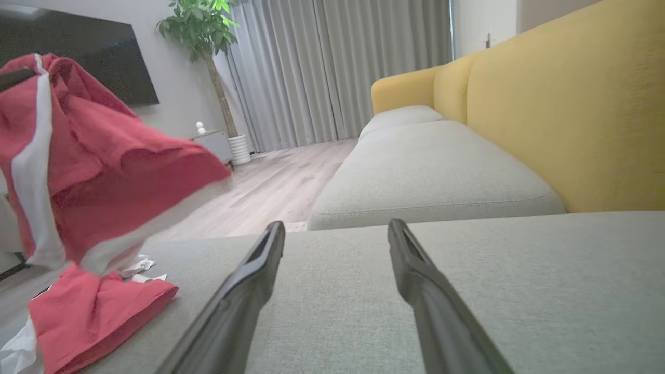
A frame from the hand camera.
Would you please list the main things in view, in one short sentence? In view are a sofa, red and white fabric, a potted plant, curtains, a wall-mounted screen, a wooden-looking floor and two dark gripper fingers.
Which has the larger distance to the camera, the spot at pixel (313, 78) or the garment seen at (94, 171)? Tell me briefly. the spot at pixel (313, 78)
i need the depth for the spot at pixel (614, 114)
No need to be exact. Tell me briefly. Its depth is about 395 mm.
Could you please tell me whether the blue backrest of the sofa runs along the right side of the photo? The backrest along the right side is actually yellow, not blue.
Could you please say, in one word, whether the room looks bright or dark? Bright
